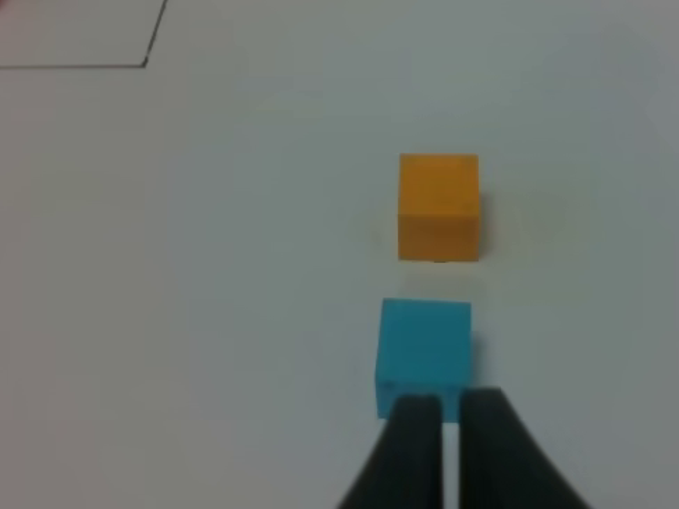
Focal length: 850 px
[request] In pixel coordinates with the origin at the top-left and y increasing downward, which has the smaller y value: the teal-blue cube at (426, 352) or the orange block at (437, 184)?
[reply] the orange block
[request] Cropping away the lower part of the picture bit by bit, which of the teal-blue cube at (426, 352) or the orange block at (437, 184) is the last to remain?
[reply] the orange block
